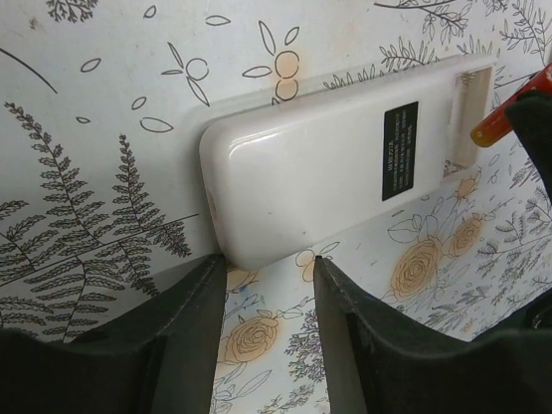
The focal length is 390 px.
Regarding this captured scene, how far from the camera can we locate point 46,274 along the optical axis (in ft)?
0.389

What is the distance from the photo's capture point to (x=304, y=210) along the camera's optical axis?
138mm

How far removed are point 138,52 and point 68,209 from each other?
50mm

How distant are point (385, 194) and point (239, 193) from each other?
65 mm

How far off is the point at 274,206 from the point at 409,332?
6.6cm

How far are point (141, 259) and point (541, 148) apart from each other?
0.141 metres

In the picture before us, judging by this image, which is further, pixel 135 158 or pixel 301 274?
pixel 301 274

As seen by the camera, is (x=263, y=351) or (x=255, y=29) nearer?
(x=255, y=29)

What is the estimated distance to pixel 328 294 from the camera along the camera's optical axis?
10.5 centimetres

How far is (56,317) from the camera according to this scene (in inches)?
4.94

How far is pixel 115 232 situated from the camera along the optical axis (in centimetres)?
12.5

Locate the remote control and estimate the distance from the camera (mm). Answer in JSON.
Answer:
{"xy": [340, 165], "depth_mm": 138}

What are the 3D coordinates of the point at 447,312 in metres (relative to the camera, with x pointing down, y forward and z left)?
(0.073, 0.267, -0.118)

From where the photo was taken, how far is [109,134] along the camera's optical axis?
0.369ft

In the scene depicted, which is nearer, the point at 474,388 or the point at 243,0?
the point at 474,388

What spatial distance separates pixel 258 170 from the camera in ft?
0.398

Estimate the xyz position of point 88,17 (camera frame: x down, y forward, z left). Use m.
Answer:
(-0.048, 0.099, 0.048)

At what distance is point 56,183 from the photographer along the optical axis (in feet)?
0.361
